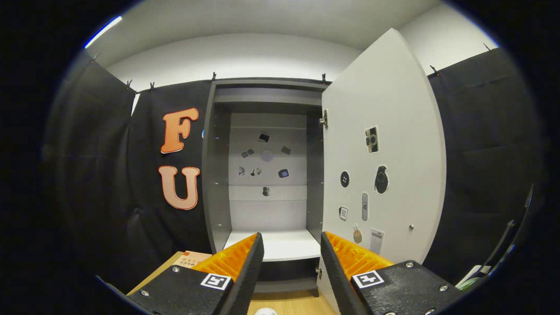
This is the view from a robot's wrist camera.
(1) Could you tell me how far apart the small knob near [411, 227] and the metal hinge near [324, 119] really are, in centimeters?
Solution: about 39.6 cm
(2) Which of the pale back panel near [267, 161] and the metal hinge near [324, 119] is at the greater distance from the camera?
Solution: the pale back panel
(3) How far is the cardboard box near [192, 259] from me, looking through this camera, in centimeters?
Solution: about 60.5 cm
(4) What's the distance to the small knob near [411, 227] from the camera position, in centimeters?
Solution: about 15.9 cm
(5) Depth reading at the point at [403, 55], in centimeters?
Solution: about 16.0 cm
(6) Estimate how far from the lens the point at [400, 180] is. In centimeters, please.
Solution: about 19.7 cm
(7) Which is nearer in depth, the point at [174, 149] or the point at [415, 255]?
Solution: the point at [415, 255]
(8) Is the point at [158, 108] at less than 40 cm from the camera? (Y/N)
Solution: N
